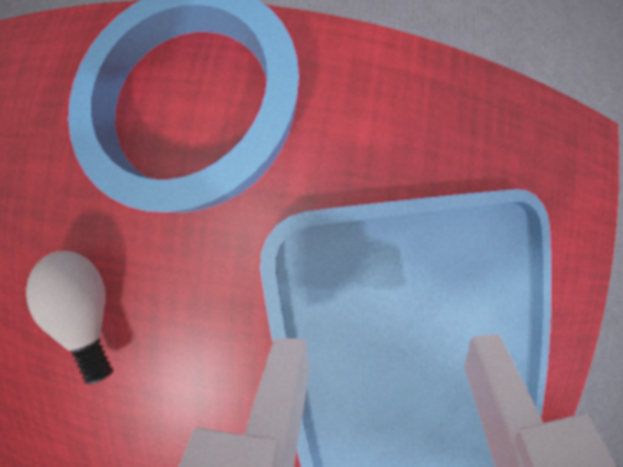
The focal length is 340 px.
State how much farther from the camera pixel (217, 392) is than the bulb seen at (71, 309).
A) 4.0 centimeters B) 19.2 centimeters C) 8.7 centimeters
A
Which is the more faraway one, the tray seen at (407, 330) or pixel (566, 23)?
A) the tray seen at (407, 330) B) pixel (566, 23)
B
please estimate depth for pixel (88, 20)
A) 13.1 centimeters B) 9.3 centimeters C) 18.4 centimeters
A
Tell me the distance from the camera to pixel (459, 179).
A) 31.4 centimeters B) 15.3 centimeters C) 45.0 centimeters D) 21.9 centimeters
B
Camera-to-pixel (32, 82) range?
A) 6.7 centimeters B) 25.1 centimeters C) 13.0 centimeters D) 48.6 centimeters
C
At what distance from the camera does pixel (443, 362) appear?
A) 7.9 centimeters B) 15.3 centimeters
B
